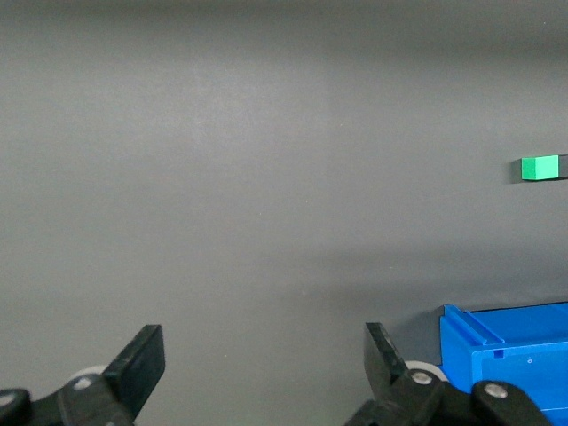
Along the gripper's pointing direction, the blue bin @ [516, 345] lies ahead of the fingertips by 28.4 cm.
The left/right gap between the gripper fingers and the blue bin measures 31.8 cm right.
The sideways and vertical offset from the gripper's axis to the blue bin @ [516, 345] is 31.8 cm right and 13.6 cm down.
